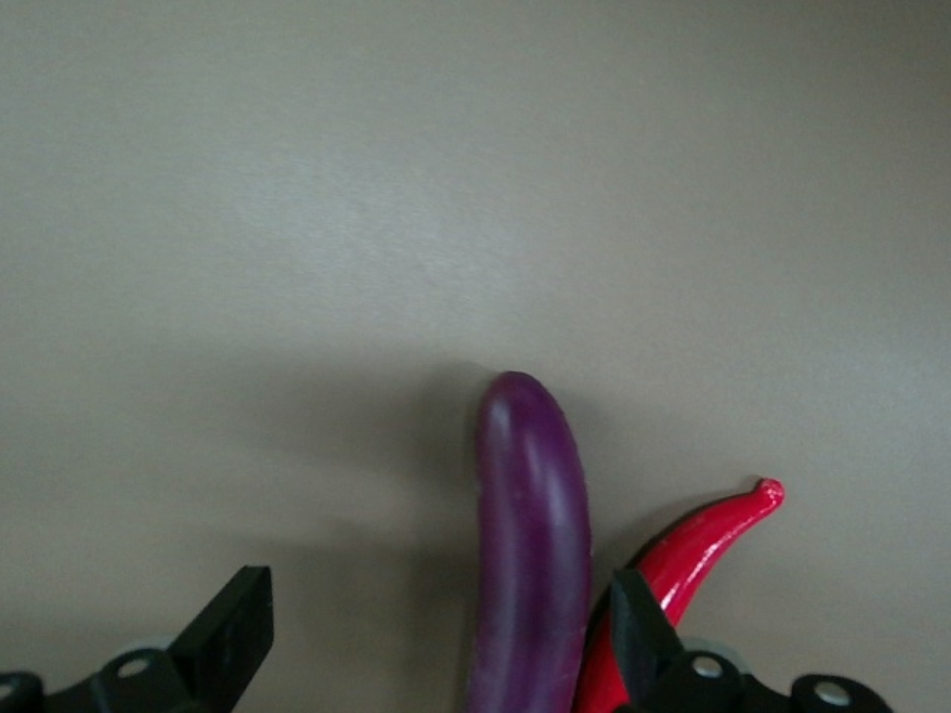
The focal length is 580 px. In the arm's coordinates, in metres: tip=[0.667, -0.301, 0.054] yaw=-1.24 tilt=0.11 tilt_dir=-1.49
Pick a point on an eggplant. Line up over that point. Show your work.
Eggplant: pixel (532, 496)
Going straight down, the gripper lands at: (437, 506)
Offset right in the image ≈ 0.032 m
Offset up in the image ≈ 0.012 m
Image right, in the arm's axes = (cos(yaw), sin(yaw)) = (cos(-1.24), sin(-1.24)) = (0.325, -0.946)
Image up, in the arm's axes = (-sin(yaw), cos(yaw)) = (0.946, 0.325)
Move = offset right * image right + offset up * image up = 0.032 * (0.325, -0.946) + 0.012 * (0.946, 0.325) = (0.022, -0.026) m
Goal = tip + move = (0.667, -0.301) + (0.022, -0.026) = (0.689, -0.327) m
Length of the move = sqrt(0.022^2 + (-0.026)^2) = 0.034 m
Lined up before the move (within 0.02 m)? 0.034 >= 0.02, so no
